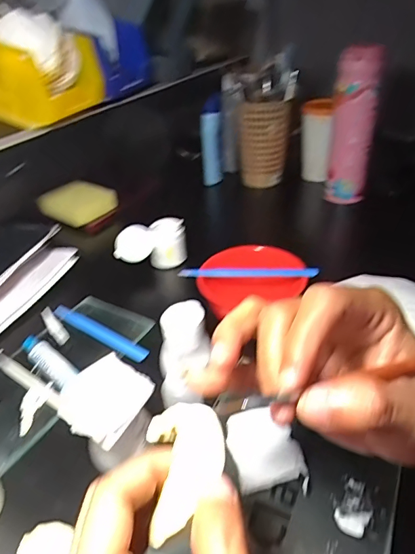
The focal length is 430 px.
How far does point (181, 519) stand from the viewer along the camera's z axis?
7.65 inches

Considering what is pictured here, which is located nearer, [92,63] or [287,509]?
[287,509]

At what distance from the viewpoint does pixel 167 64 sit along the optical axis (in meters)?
0.787

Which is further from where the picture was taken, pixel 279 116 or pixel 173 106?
pixel 173 106

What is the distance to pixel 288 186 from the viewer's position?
750 mm

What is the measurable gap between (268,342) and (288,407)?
33 millimetres

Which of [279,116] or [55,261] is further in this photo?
[279,116]

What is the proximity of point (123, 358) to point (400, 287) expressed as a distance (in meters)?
0.286

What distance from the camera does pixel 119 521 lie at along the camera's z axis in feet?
0.575

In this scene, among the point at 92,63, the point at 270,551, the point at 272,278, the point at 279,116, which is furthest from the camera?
the point at 279,116

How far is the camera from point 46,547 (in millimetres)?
270

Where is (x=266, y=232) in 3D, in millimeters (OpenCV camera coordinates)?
(115, -87, 836)

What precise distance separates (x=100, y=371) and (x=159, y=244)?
248mm

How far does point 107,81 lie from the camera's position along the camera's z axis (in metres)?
0.527

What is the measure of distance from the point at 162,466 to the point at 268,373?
0.066 meters

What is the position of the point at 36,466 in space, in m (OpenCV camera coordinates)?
(-0.138, 0.152, 0.344)

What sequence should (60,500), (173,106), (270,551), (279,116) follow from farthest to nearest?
(173,106) → (279,116) → (60,500) → (270,551)

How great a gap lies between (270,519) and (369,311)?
0.175 m

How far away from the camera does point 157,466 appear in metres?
0.199

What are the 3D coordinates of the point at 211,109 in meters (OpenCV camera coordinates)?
(0.008, -0.285, 0.727)

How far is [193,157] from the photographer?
886mm

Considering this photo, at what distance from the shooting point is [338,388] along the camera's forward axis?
0.189 meters

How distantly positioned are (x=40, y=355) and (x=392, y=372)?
0.327 metres
